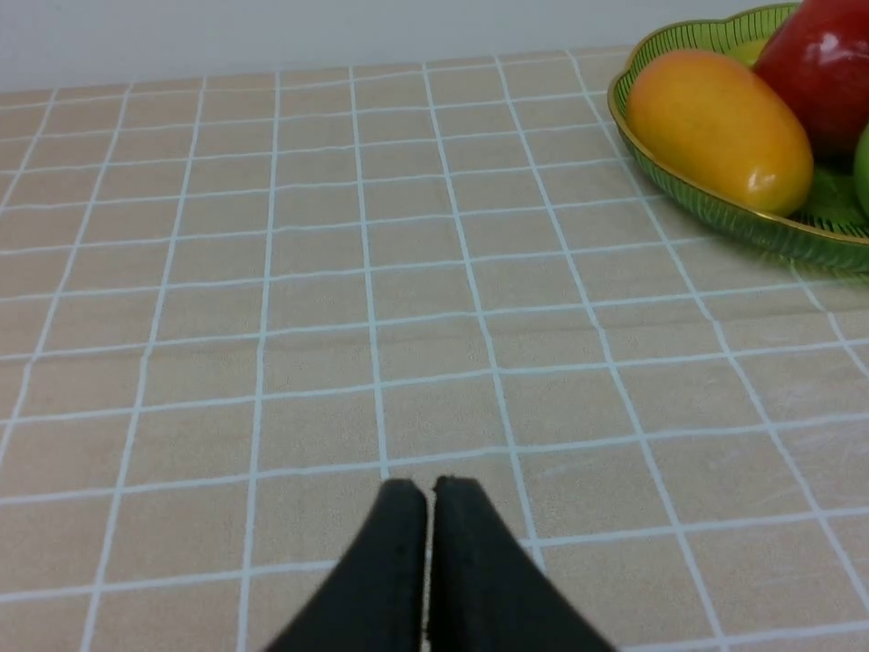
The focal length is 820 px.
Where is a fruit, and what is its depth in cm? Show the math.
Pixel: (711, 120)
Opposite edges: (639, 74), (810, 181)
Span in the image = sqrt((810 - 639)^2 + (181 - 74)^2) = 202 px
Actual span ≈ 9.8 cm
Depth = focal length * actual span / span in the image = 820 * 9.8 / 202 = 39.8 cm
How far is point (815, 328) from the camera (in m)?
0.333
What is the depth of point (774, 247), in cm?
35.6
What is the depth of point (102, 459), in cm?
29.7
